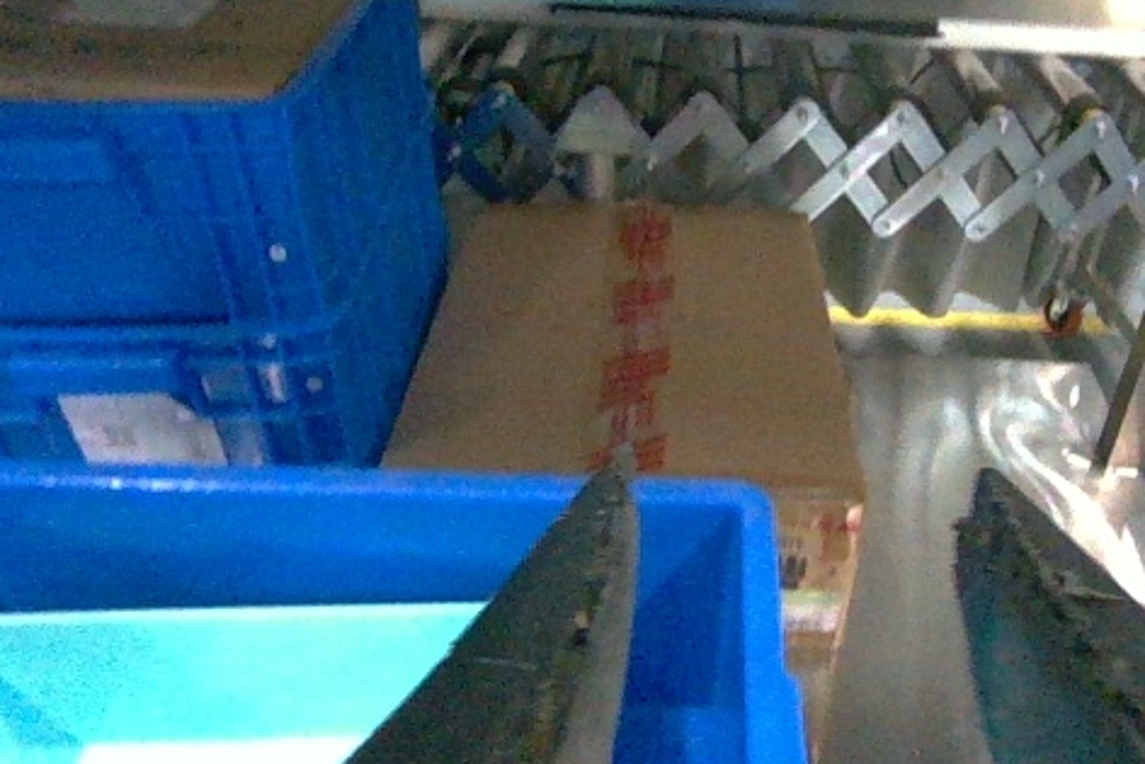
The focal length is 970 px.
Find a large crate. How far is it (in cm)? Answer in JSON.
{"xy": [105, 204], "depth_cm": 59.4}
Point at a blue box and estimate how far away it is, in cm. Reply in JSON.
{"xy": [112, 723], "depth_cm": 52.9}
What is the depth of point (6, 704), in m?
0.515
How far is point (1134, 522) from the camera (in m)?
0.958
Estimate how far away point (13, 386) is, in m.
0.654
